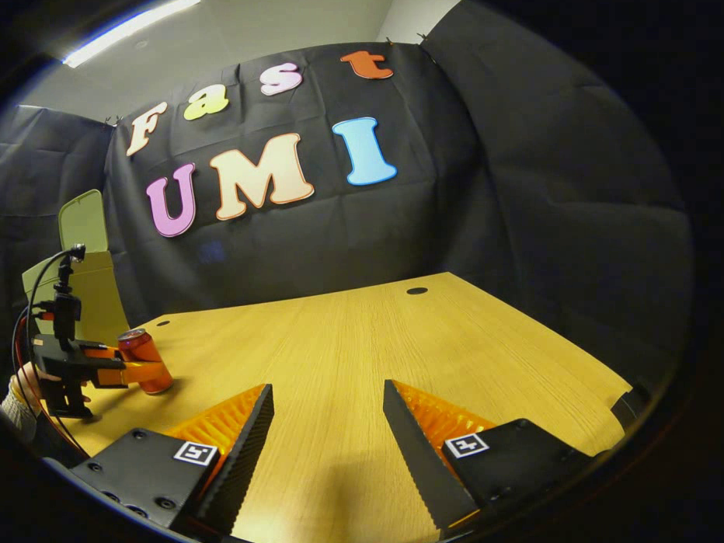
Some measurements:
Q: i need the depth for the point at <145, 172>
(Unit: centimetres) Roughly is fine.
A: about 77 centimetres
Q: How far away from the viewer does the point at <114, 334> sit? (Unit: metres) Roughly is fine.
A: about 0.32 metres
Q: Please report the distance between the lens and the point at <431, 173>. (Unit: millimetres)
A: about 780 millimetres
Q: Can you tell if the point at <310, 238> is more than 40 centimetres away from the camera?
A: yes
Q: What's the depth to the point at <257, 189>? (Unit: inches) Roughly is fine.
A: about 31 inches
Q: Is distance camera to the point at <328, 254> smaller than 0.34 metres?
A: no
